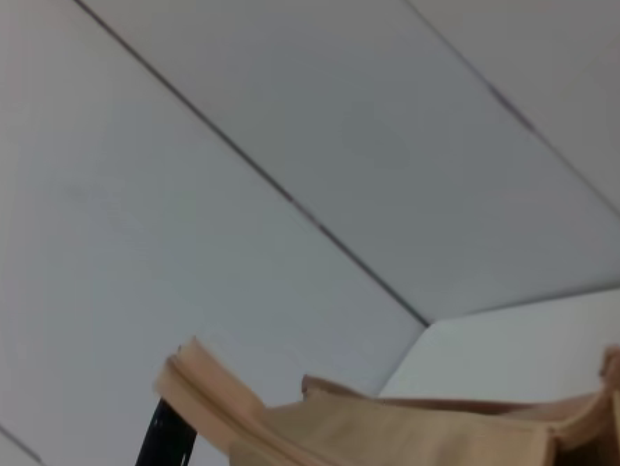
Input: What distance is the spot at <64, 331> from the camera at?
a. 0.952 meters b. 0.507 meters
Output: a. 0.952 meters
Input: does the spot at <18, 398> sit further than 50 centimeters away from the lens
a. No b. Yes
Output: b. Yes
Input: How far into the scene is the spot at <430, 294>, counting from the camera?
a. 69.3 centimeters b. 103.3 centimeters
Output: b. 103.3 centimeters
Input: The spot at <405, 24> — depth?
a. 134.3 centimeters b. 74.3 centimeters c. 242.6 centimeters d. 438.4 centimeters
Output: b. 74.3 centimeters
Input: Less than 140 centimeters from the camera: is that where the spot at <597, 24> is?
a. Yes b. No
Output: a. Yes
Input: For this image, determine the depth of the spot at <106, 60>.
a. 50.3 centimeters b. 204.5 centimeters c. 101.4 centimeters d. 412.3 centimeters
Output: c. 101.4 centimeters
